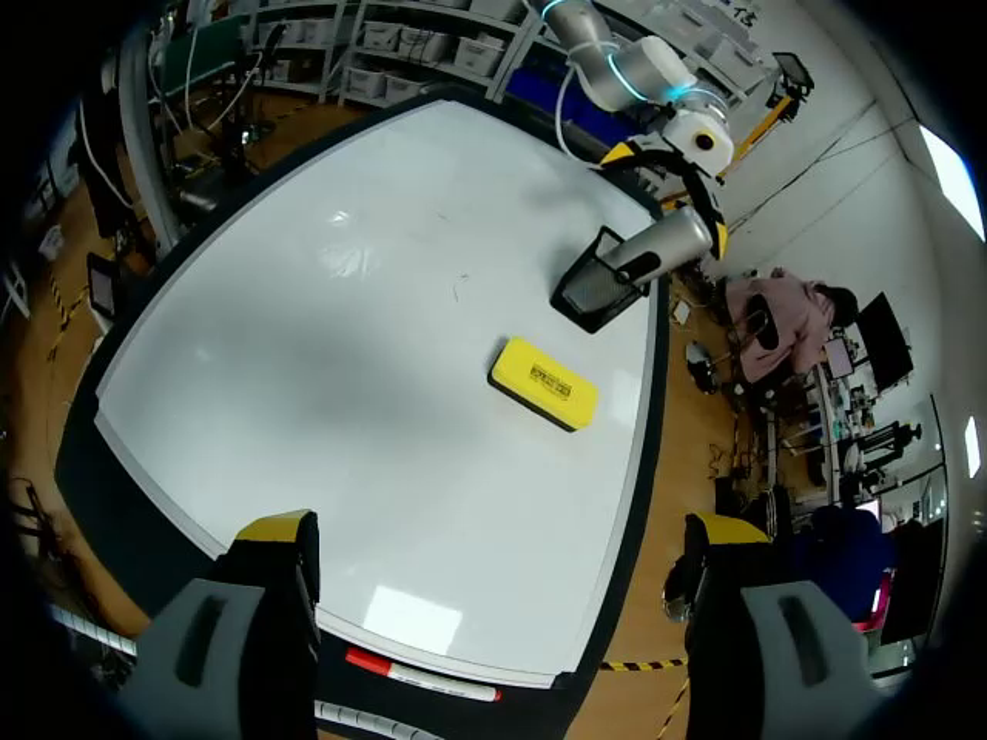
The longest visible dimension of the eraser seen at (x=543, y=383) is 11 centimetres.
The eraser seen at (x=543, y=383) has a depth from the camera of 31 centimetres.
